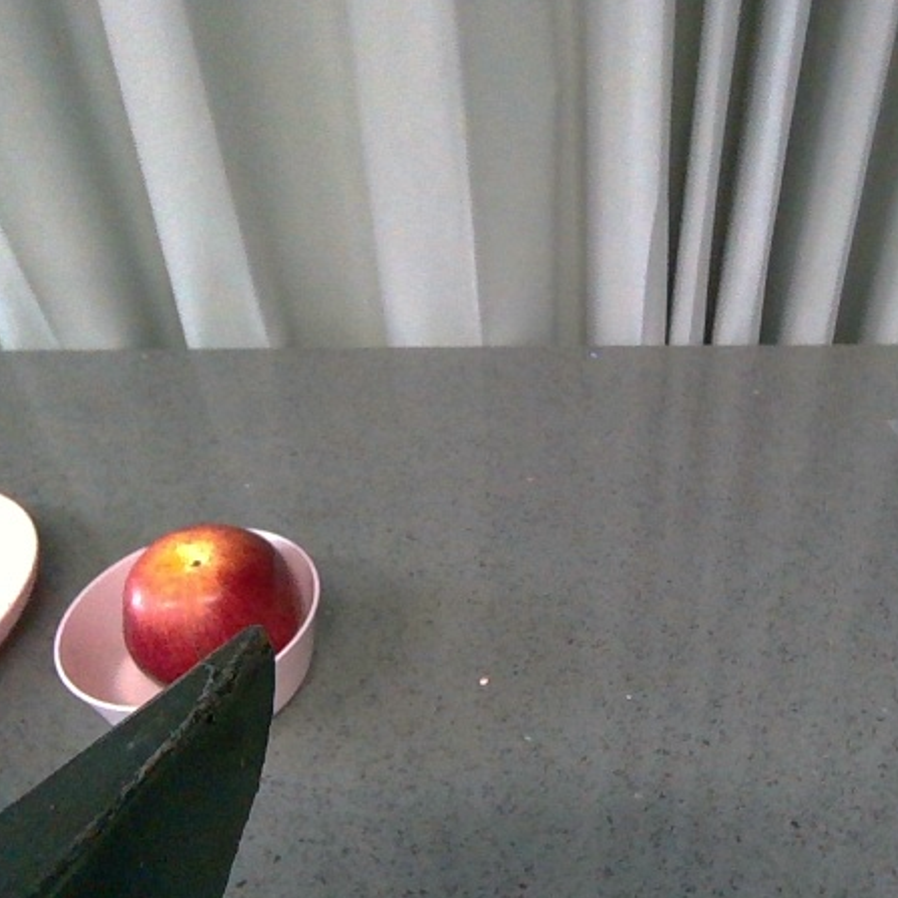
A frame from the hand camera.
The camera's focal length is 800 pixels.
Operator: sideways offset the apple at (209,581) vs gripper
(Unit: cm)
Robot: 15.2 cm to the left or so.
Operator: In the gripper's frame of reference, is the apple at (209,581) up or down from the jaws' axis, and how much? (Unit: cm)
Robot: Move the gripper 14.6 cm down.
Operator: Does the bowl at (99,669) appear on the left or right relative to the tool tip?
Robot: Hmm, left.
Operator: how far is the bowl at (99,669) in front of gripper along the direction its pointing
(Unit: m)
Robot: The bowl at (99,669): 0.197 m.
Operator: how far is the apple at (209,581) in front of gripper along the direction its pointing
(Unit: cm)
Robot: 19.9 cm in the pointing direction.
